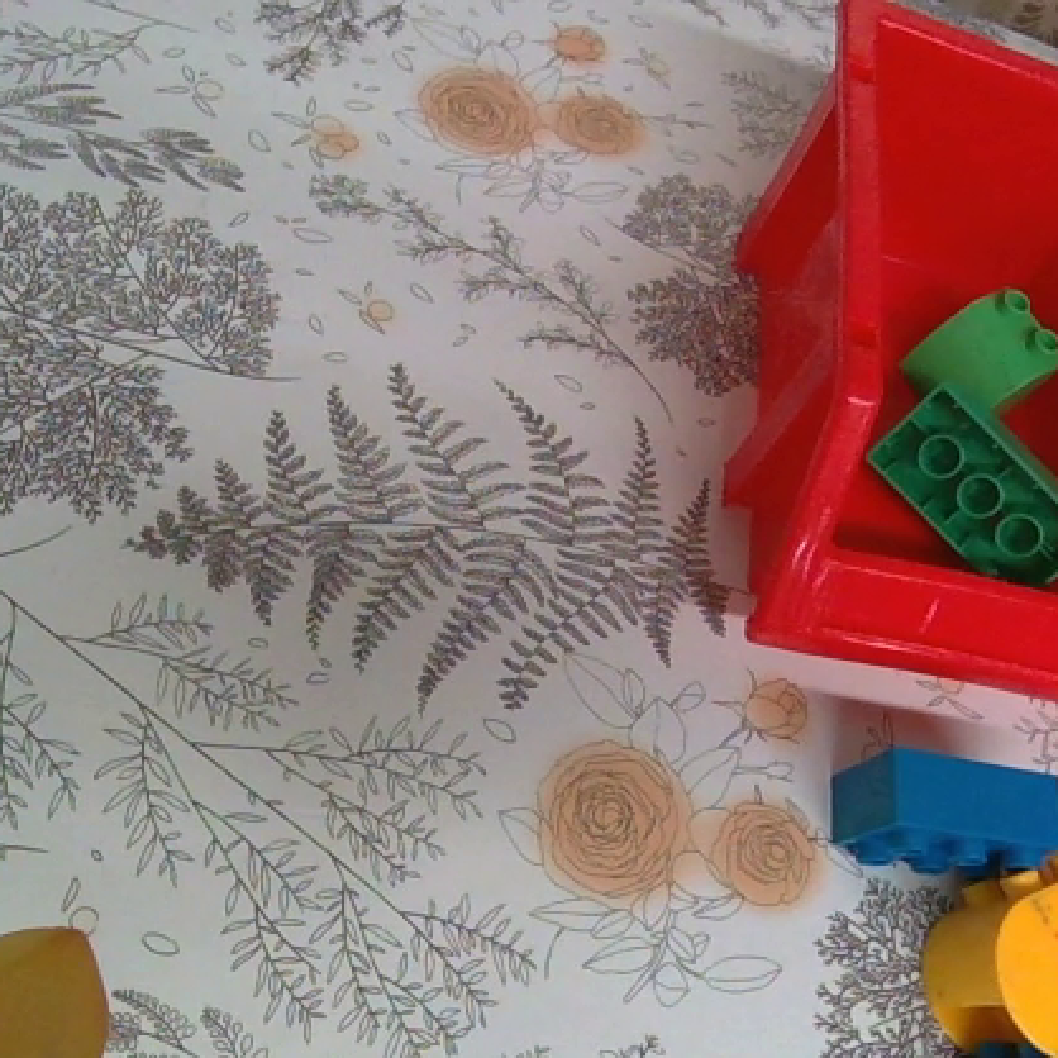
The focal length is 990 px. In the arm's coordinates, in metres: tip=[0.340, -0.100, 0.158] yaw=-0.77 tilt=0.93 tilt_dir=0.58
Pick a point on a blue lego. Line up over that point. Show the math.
Blue lego: pixel (937, 811)
Where the gripper would land: (408, 1033)
Gap right in the image: about 0.119 m
Gap up in the image: about 0.048 m
Image right, in the arm's axes = (cos(yaw), sin(yaw)) = (cos(-0.77), sin(-0.77)) = (0.718, -0.696)
Image up, in the arm's axes = (-sin(yaw), cos(yaw)) = (0.696, 0.718)
Move = gap right * image right + gap up * image up = 0.119 * (0.718, -0.696) + 0.048 * (0.696, 0.718) = (0.119, -0.048) m
Goal = tip + move = (0.340, -0.100) + (0.119, -0.048) = (0.459, -0.148) m
Distance to move = sqrt(0.119^2 + (-0.048)^2) = 0.128 m
Lined up to begin with (within 0.02 m)? 0.128 >= 0.02, so no
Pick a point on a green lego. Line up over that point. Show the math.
Green lego: pixel (950, 456)
Where the gripper would land: (408, 1033)
Gap right in the image: about 0.145 m
Gap up in the image: about 0.156 m
Image right, in the arm's axes = (cos(yaw), sin(yaw)) = (cos(-0.77), sin(-0.77)) = (0.718, -0.696)
Image up, in the arm's axes = (-sin(yaw), cos(yaw)) = (0.696, 0.718)
Move = gap right * image right + gap up * image up = 0.145 * (0.718, -0.696) + 0.156 * (0.696, 0.718) = (0.213, 0.011) m
Goal = tip + move = (0.340, -0.100) + (0.213, 0.011) = (0.553, -0.089) m
Distance to move = sqrt(0.213^2 + 0.011^2) = 0.213 m
Lined up to begin with (within 0.02 m)? 0.213 >= 0.02, so no
